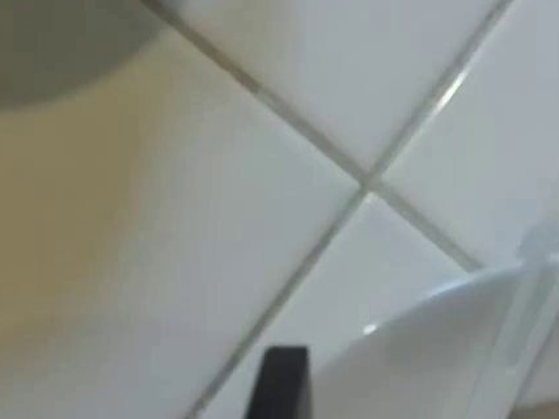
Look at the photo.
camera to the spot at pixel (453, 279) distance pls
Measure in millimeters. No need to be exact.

219 millimetres

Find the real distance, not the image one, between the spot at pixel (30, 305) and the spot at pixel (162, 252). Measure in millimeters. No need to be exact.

28 millimetres

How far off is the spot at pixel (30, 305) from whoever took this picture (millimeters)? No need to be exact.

200 millimetres

